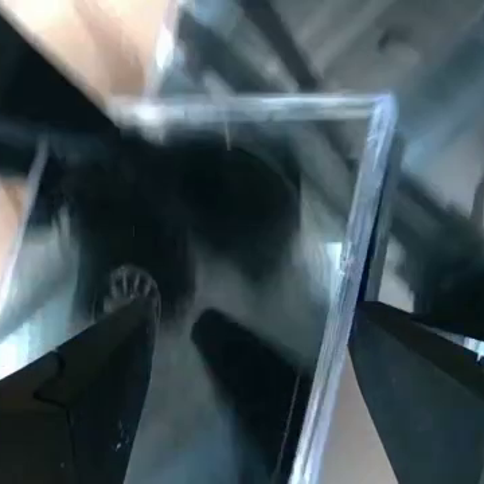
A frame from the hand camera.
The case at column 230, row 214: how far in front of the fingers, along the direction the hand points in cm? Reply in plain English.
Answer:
Looking down the gripper's axis, the fingertips are behind the case at column 230, row 214 by 3.8 cm.
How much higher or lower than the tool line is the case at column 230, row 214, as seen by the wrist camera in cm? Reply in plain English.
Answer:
The vertical component of the case at column 230, row 214's offset from the gripper axis, in the wrist image, is 1.7 cm up.
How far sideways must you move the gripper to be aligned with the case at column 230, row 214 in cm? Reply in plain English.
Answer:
The off-center distance of the case at column 230, row 214 from the gripper centerline is 0.7 cm left.
